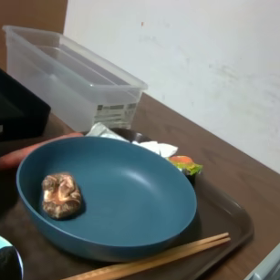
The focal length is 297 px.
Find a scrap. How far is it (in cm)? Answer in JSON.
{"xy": [61, 193], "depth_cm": 33.3}
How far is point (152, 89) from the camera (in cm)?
80.4
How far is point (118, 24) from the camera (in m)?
0.83
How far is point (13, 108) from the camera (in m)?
0.51
